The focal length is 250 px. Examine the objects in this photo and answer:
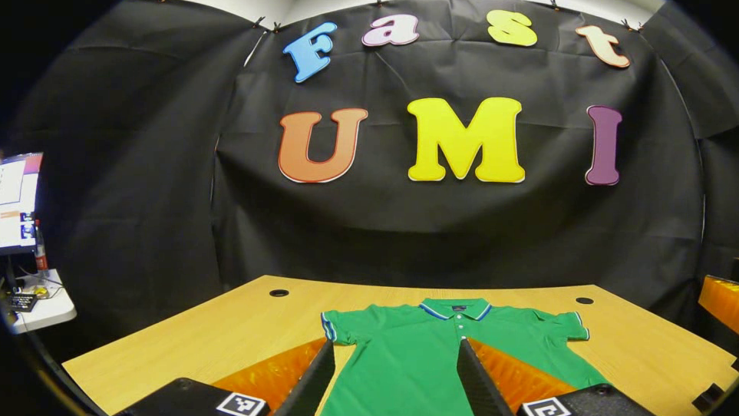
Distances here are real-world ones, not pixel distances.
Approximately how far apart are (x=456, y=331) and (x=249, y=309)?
469 mm

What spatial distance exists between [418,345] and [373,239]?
43.8cm

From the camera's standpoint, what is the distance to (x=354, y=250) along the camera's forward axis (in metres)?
0.77

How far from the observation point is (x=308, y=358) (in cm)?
10.5

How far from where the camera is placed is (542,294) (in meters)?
0.51

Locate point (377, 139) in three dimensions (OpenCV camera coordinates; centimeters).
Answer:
(2.2, -25.5, 77.7)

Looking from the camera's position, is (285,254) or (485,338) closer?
(485,338)

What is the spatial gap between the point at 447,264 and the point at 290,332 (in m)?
0.51

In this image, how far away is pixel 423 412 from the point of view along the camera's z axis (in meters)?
0.19

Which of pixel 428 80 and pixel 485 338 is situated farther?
pixel 428 80

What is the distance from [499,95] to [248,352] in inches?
38.34

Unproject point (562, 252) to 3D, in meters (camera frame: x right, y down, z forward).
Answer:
(0.617, 0.148, 0.599)

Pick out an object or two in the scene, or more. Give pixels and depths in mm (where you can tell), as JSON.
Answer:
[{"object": "shirt", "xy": [404, 400], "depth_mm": 222}, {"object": "table", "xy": [166, 351]}]

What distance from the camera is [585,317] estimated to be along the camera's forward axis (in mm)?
331

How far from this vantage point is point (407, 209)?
0.73 metres

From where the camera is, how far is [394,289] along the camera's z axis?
0.66m

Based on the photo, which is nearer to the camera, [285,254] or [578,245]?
[578,245]

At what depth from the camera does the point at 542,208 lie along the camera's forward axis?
2.007ft
